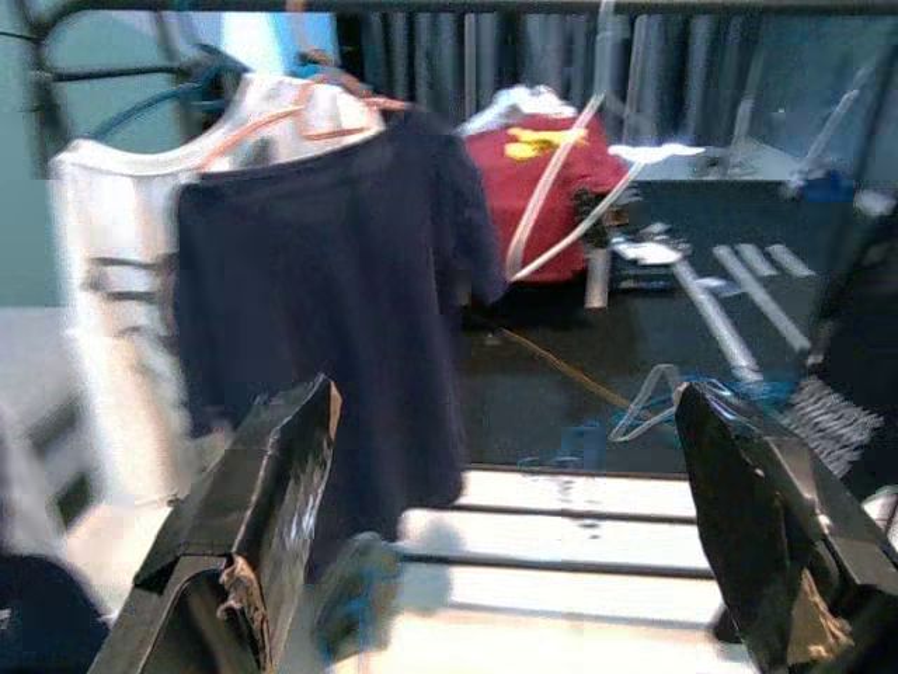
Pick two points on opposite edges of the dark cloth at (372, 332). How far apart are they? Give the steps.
Actual size ≈ 39.4 cm
Opposite edges: (187, 388), (500, 294)
Size in pixels = √((500 - 187)² + (388 - 294)²) = 327 px
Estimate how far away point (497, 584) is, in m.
0.96
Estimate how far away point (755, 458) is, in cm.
7.9
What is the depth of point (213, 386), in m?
0.58
